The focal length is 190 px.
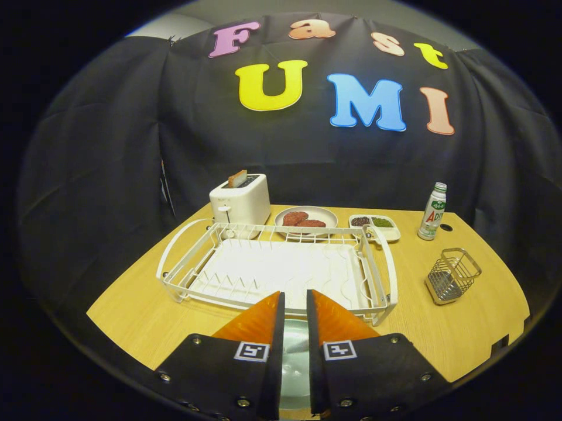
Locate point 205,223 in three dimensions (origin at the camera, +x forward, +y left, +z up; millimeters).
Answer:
(686, 286, -52)

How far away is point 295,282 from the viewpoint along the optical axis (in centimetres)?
37.3

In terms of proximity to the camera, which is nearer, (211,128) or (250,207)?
(250,207)

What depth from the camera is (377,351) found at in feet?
0.169

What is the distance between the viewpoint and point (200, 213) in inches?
29.77

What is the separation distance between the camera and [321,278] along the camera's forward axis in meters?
0.377

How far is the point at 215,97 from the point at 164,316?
0.956 m

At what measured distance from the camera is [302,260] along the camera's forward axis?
437 mm

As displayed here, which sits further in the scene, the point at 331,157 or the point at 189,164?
the point at 189,164

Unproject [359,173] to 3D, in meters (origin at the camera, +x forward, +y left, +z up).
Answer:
(0.780, -0.340, 0.188)

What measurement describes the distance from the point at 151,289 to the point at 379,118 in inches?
41.45

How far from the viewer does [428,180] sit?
0.717m

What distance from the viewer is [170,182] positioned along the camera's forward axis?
909 mm

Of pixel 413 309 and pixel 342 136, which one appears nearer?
pixel 413 309

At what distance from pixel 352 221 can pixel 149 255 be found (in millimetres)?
684

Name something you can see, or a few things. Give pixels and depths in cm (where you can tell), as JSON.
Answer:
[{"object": "plate", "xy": [295, 362]}, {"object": "white toaster", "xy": [240, 200], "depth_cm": 49.3}, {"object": "wooden table", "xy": [153, 315], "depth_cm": 27.3}, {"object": "small bottle", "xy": [434, 211], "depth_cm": 42.9}, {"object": "white wire dish rack", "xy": [381, 275]}, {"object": "two-part sauce dish", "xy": [374, 226]}]

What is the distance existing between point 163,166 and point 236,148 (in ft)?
1.451

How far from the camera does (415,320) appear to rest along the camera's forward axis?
0.224 metres
